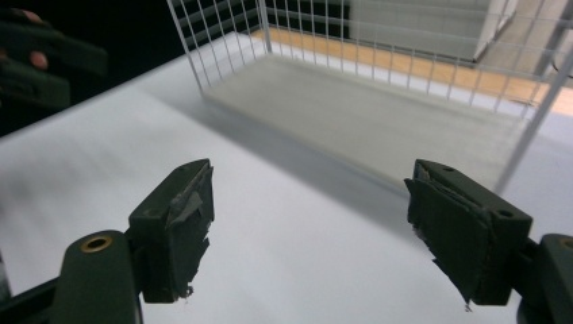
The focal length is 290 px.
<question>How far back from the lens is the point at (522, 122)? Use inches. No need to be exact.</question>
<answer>About 12 in.</answer>
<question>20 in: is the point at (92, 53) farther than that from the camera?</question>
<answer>Nope.</answer>
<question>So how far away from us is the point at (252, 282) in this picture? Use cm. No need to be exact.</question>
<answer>About 24 cm.</answer>
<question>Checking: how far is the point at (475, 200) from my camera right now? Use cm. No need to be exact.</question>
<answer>About 7 cm.</answer>
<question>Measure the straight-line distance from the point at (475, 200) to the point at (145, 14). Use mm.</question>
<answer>About 663 mm.</answer>
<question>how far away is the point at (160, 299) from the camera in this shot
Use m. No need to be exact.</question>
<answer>About 0.07 m.</answer>
